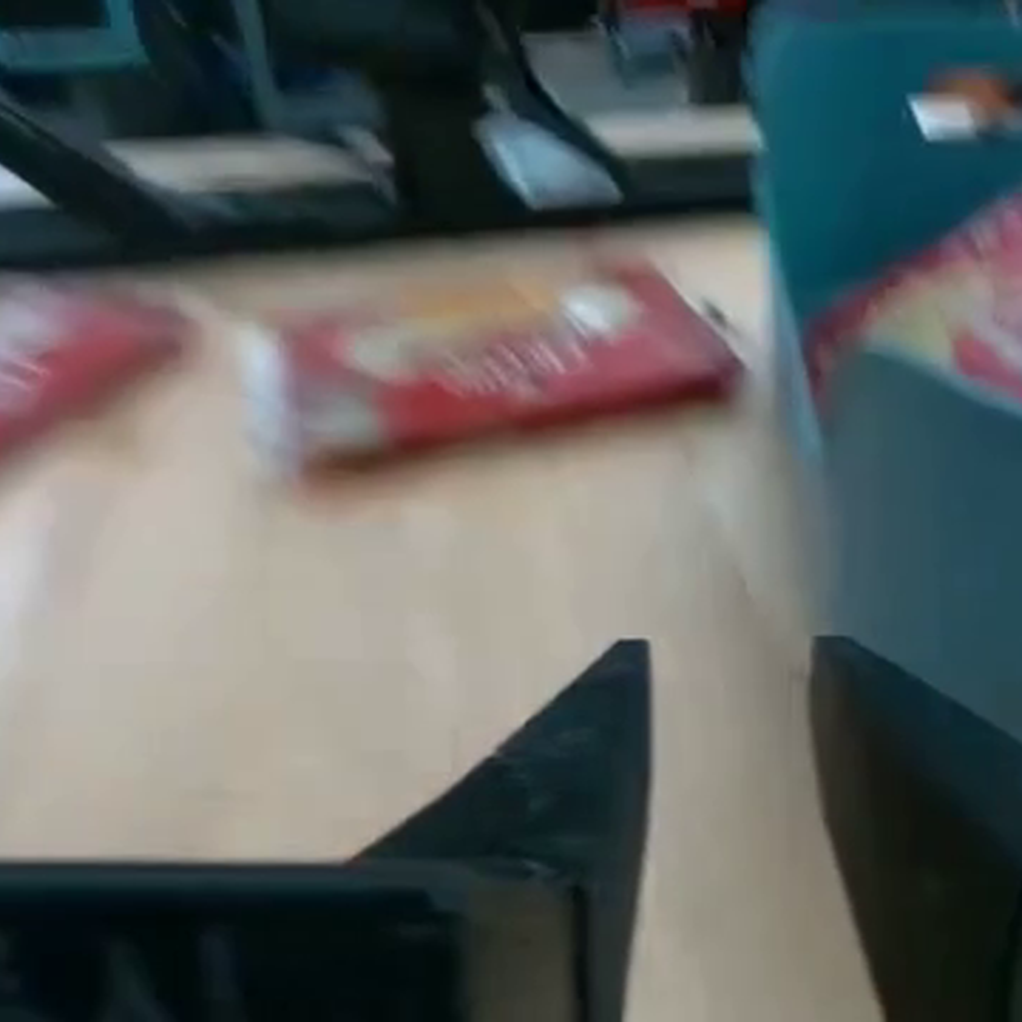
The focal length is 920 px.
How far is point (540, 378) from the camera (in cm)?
31.7
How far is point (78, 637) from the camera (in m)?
0.240
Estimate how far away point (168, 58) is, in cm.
210.3
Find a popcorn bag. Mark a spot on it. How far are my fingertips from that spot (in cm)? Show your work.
Where the fingertips would meet: pixel (725, 672), depth ≈ 10.9 cm
Popcorn bag: pixel (458, 359), depth ≈ 32.6 cm
Forward = object depth − fingertip depth = 32.6 − 10.9 = 21.7 cm
Right of the fingertips ≈ -7.4 cm
Down from the fingertips ≈ -7.4 cm
Total distance = √(forward² + right² + down²) = √(21.7² + (-7.4)² + (-7.4)²) = 24.1 cm
